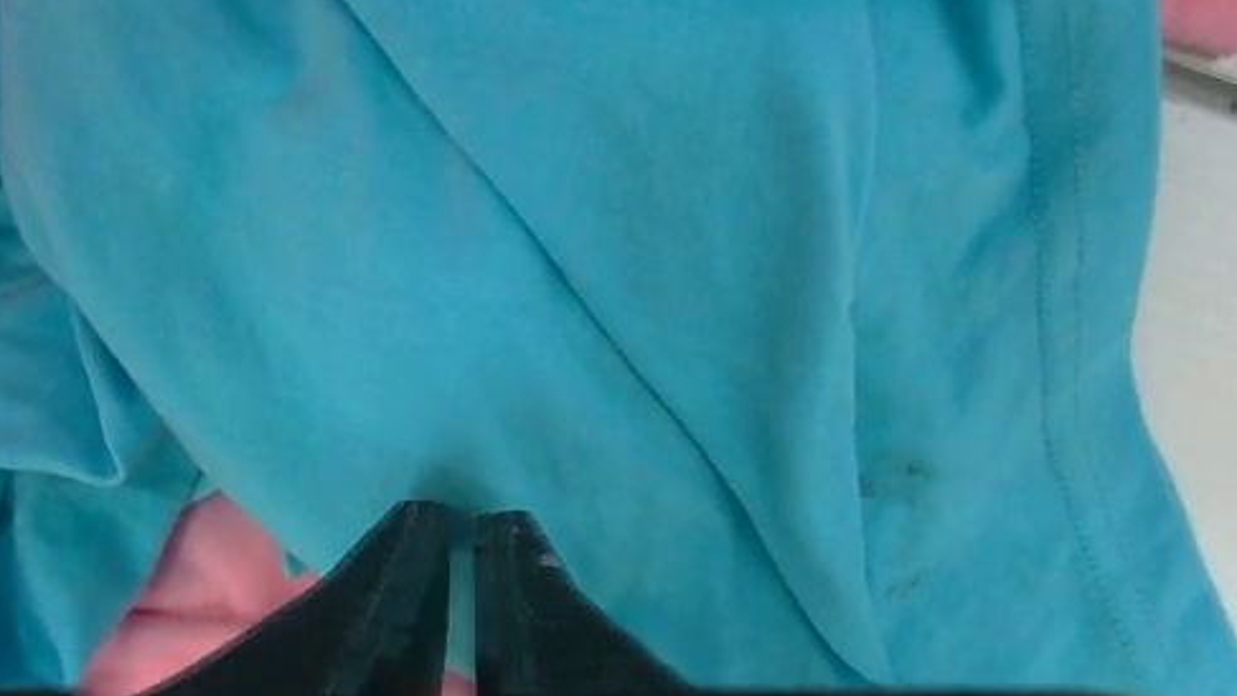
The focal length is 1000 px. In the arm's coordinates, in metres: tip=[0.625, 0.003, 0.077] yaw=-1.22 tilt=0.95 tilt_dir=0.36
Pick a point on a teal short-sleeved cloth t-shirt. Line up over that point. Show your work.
Teal short-sleeved cloth t-shirt: at (648, 168)
Spot straight below the gripper: (460, 525)
Error right in the picture ≈ 0.027 m
Error up in the picture ≈ 0.052 m
Picture right, in the arm's axes = (cos(yaw), sin(yaw)) = (cos(-1.22), sin(-1.22)) = (0.344, -0.939)
Picture up, in the arm's axes = (-sin(yaw), cos(yaw)) = (0.939, 0.344)
Move = error right × picture right + error up × picture up = 0.027 × (0.344, -0.939) + 0.052 × (0.939, 0.344) = (0.058, -0.007) m
Target = tip + move = (0.625, 0.003) + (0.058, -0.007) = (0.683, -0.004) m
Distance to move = √(0.058² + (-0.007)²) = 0.058 m
Lined up before moving (within 0.02 m)? 0.058 ≥ 0.02, so no
